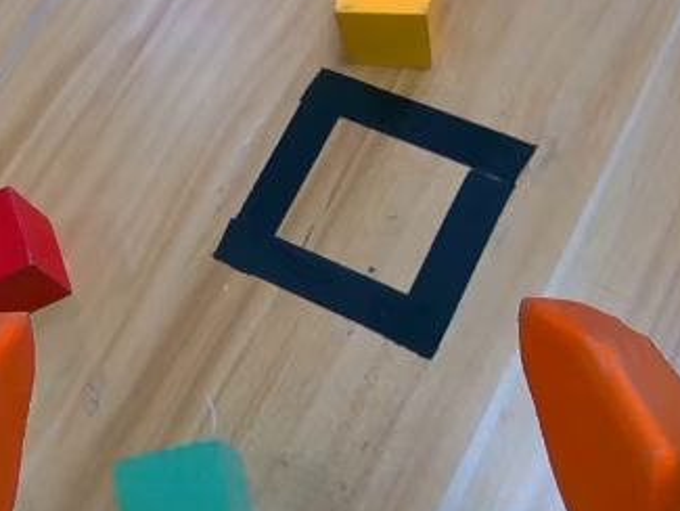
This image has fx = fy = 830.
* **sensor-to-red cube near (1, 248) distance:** 12.8 in
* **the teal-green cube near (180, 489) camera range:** 11.1 in
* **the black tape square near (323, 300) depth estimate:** 13.5 in
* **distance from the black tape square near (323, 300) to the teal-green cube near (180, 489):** 4.0 in
